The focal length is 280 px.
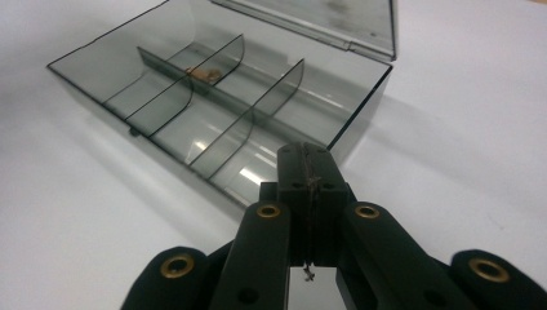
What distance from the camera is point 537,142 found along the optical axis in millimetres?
188

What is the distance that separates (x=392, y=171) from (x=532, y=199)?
0.079 metres

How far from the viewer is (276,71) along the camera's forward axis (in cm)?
23.3

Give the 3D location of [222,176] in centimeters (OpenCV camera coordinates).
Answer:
(-3.2, 1.4, 17.8)

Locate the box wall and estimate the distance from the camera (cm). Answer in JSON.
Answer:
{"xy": [358, 110], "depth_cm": 14.6}

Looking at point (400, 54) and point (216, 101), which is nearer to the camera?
point (216, 101)

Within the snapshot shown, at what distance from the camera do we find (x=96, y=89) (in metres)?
0.210

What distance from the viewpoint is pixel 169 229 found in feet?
0.528

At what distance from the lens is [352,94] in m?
0.209

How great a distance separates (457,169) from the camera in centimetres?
17.8

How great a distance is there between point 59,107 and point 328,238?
0.244 m

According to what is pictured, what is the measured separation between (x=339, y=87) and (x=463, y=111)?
0.093 metres

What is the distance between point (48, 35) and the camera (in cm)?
28.6

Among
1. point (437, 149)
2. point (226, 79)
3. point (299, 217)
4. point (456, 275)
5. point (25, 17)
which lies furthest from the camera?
point (25, 17)

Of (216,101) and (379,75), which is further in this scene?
(216,101)

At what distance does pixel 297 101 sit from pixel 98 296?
17.2cm

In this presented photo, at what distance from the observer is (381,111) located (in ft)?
0.683

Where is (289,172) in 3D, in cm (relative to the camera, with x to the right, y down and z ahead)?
(0.5, 0.5, 8.1)
